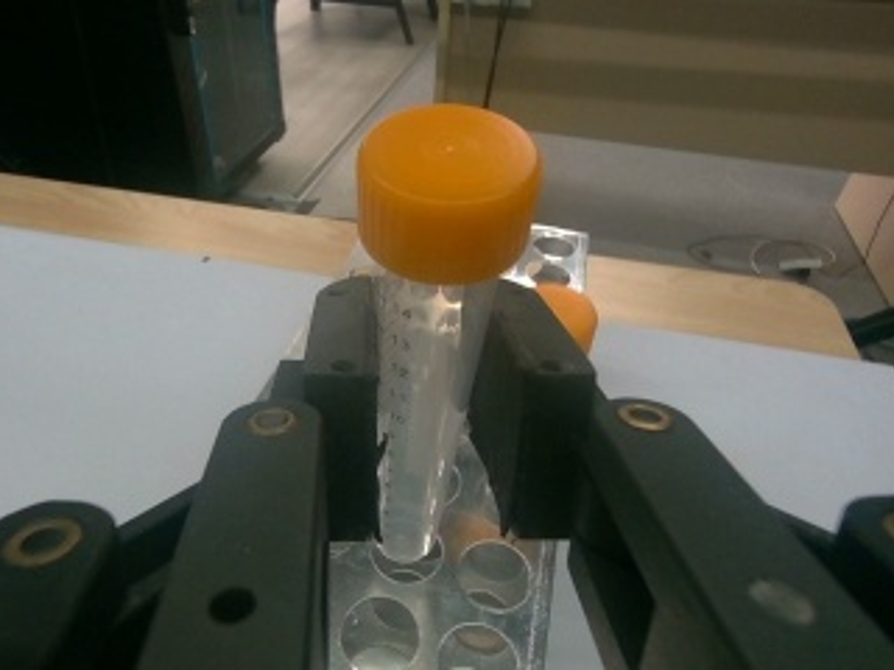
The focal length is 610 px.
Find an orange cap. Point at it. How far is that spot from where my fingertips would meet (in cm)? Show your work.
Where the fingertips would meet: pixel (427, 370), depth ≈ 11.2 cm
Orange cap: pixel (448, 166), depth ≈ 5.9 cm
Forward = object depth - fingertip depth = 5.9 - 11.2 = -5.3 cm
Right of the fingertips ≈ -0.2 cm
Down from the fingertips ≈ -2.3 cm
Straight-line distance = √(forward² + right² + down²) = √((-5.3)² + (-0.2)² + (-2.3)²) = 5.8 cm
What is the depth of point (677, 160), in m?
2.147
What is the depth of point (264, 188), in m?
1.945
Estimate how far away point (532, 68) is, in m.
1.360
